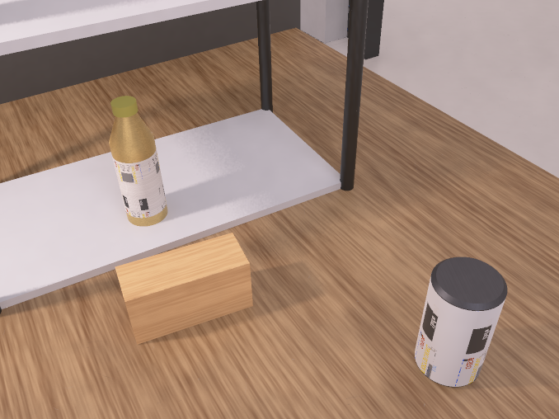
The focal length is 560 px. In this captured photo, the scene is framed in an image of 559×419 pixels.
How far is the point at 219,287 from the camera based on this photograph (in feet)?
1.989

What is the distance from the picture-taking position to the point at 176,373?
578 millimetres

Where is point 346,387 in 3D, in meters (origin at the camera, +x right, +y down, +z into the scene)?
(0.067, 0.178, 0.563)

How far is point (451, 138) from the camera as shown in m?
0.920

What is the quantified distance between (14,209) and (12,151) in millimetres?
185

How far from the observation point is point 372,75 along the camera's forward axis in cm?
110.5

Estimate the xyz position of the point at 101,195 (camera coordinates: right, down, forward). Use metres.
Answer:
(-0.257, -0.021, 0.801)

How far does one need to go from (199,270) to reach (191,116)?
46.8 centimetres

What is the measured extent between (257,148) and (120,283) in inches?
14.84

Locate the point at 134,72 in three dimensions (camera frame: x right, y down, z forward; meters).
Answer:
(-0.298, -0.281, 1.141)

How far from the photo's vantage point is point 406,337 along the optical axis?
1.999 feet

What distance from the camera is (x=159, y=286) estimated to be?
0.578m

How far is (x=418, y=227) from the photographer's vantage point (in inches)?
29.52

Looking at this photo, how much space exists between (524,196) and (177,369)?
20.96 inches

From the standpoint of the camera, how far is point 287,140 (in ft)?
2.966

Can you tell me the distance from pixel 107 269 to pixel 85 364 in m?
0.139

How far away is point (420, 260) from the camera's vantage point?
2.301ft

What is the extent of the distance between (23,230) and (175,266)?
0.901 ft
